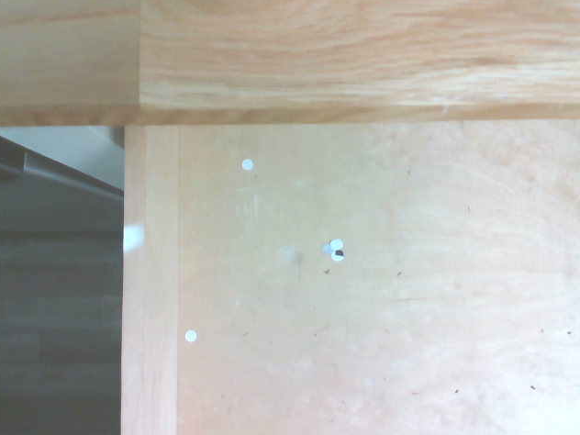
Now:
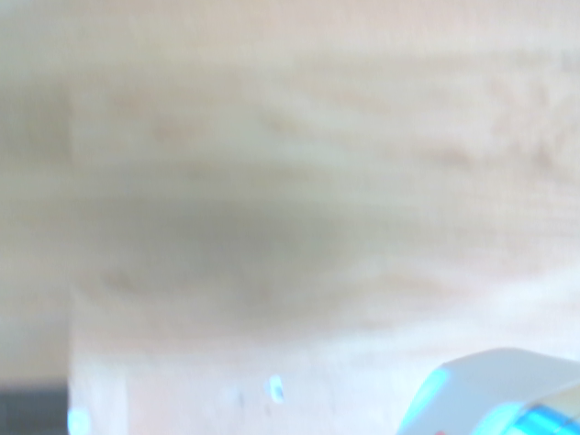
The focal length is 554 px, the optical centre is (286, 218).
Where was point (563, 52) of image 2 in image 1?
out of view
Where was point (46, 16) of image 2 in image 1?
out of view
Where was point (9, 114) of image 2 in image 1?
out of view
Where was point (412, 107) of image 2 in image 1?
out of view
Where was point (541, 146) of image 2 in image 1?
out of view
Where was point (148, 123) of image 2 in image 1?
out of view
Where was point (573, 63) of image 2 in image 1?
out of view
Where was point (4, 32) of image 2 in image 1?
out of view
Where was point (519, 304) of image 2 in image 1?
out of view
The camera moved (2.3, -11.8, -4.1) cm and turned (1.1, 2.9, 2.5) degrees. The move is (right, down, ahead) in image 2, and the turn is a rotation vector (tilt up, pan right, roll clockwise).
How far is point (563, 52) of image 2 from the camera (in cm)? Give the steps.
In image 1: out of view, so can't triangulate
Estimated depth ~ 27.0 cm
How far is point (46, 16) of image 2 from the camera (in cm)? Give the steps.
In image 1: out of view, so can't triangulate
Estimated depth ~ 26.3 cm
